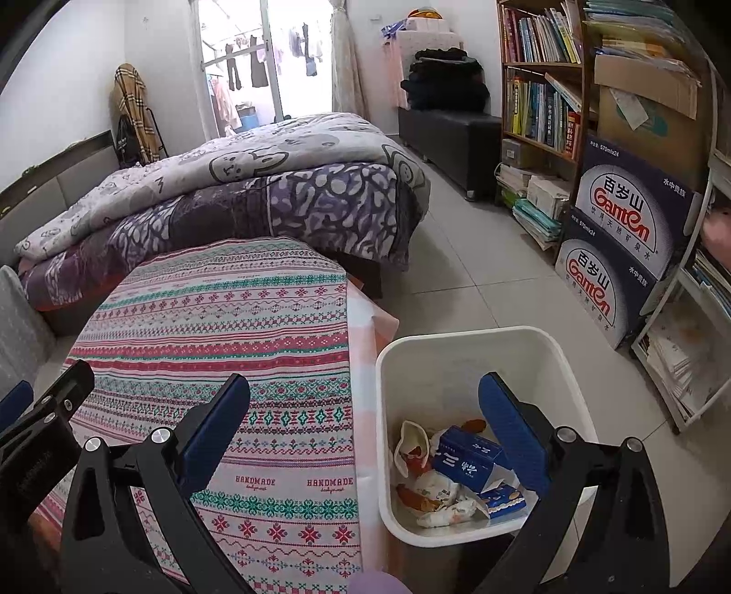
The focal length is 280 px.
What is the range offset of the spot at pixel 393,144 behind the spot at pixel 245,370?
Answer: Approximately 35.1 cm.
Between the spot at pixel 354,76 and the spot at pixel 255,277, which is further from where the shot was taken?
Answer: The spot at pixel 354,76.
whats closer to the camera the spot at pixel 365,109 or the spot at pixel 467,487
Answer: The spot at pixel 467,487.
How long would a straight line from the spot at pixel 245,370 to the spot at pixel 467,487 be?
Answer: Approximately 36.9 cm.
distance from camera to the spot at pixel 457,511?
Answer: Approximately 32.8 cm.
